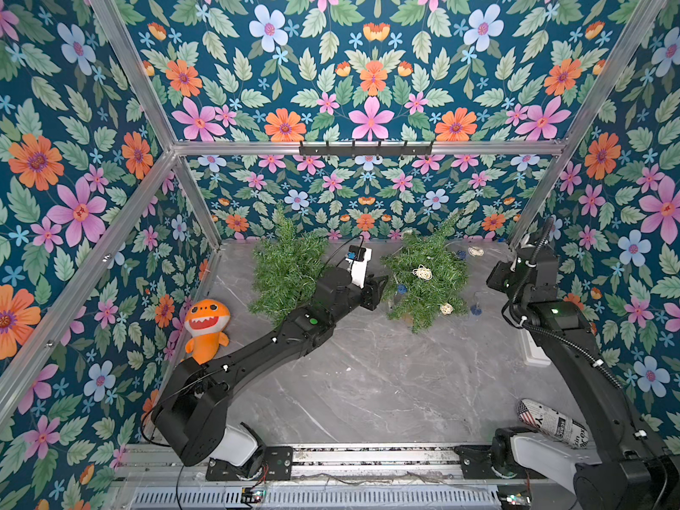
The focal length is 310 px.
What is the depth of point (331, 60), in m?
0.777
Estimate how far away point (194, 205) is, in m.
1.100
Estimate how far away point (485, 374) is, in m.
0.898
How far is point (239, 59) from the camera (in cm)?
77.3
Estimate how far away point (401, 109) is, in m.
0.875
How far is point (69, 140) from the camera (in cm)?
63.1
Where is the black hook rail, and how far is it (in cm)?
(353, 151), 92.9 cm
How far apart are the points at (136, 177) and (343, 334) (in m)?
0.723
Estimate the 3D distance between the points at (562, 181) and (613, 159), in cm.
18.9
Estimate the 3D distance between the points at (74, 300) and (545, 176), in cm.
130.8
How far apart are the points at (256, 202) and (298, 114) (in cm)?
36.8
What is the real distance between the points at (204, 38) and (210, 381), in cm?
78.3
